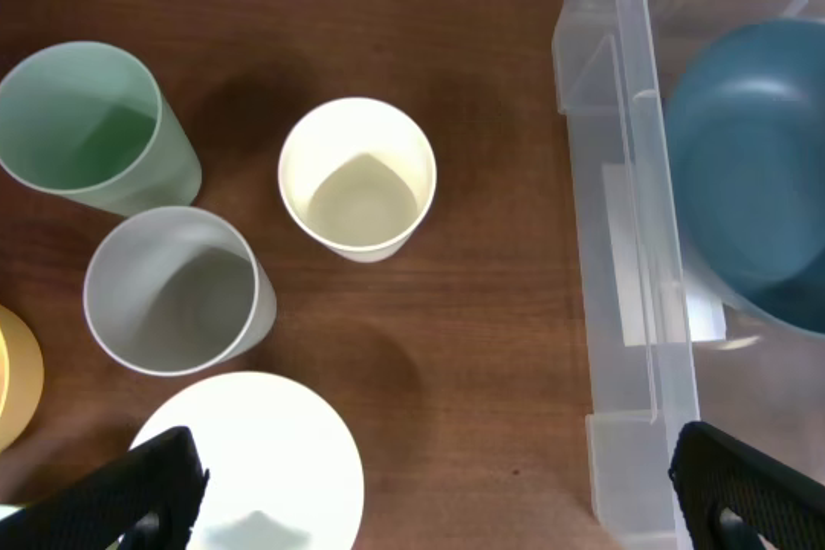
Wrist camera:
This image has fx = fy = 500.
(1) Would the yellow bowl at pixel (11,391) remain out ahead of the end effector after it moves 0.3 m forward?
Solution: nope
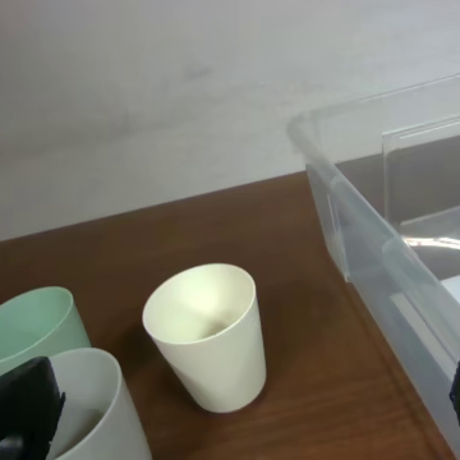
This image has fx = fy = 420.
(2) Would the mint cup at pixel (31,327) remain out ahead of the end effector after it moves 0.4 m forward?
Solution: nope
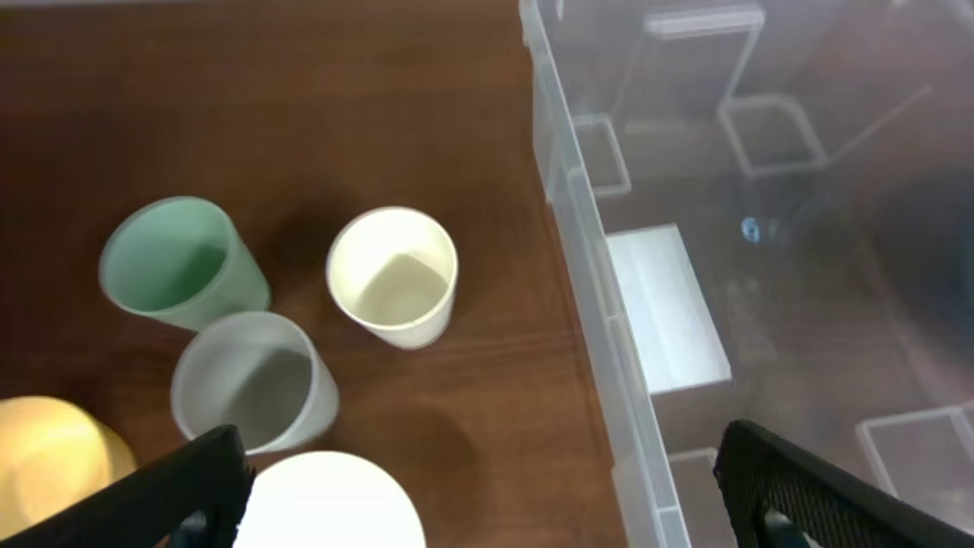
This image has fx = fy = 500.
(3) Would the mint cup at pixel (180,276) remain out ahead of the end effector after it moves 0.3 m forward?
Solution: nope
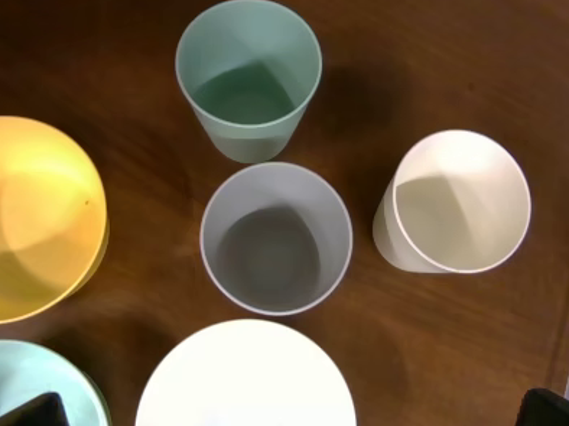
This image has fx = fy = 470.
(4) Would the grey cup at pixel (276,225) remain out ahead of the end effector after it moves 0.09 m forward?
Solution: yep
